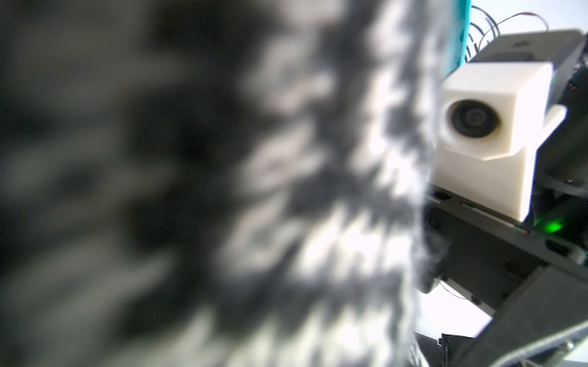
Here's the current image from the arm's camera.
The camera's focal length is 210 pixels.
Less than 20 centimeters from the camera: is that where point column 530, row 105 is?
yes
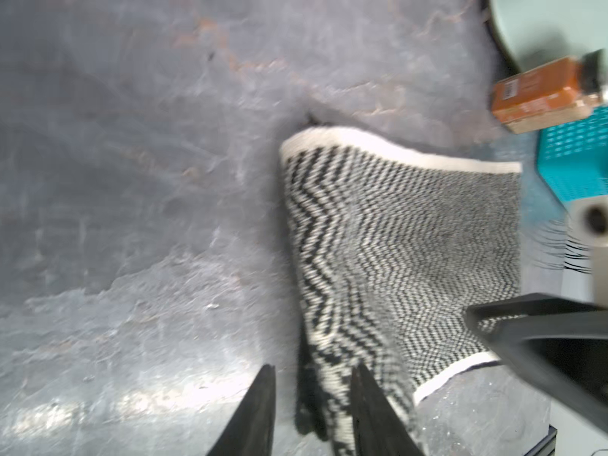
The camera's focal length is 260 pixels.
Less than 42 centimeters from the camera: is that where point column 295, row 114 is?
yes
